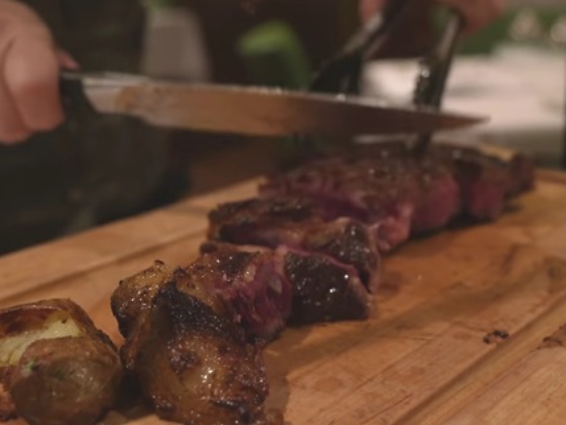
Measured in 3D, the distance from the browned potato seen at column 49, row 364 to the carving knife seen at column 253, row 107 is 0.236 metres.
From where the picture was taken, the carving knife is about 0.689 metres away.
